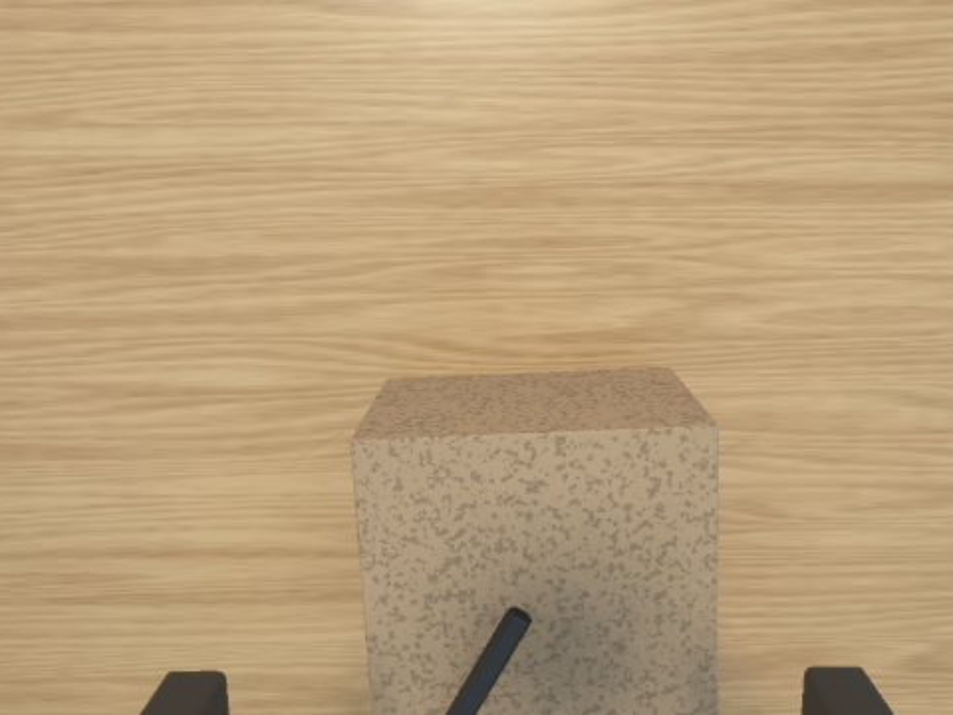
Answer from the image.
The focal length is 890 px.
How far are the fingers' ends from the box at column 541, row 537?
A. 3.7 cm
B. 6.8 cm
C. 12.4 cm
C. 12.4 cm
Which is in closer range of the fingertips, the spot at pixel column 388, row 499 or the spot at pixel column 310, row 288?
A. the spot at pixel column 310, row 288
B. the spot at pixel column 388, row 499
B. the spot at pixel column 388, row 499
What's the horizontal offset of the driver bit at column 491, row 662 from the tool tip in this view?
0.7 cm left
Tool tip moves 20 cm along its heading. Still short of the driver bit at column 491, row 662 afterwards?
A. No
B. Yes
A. No
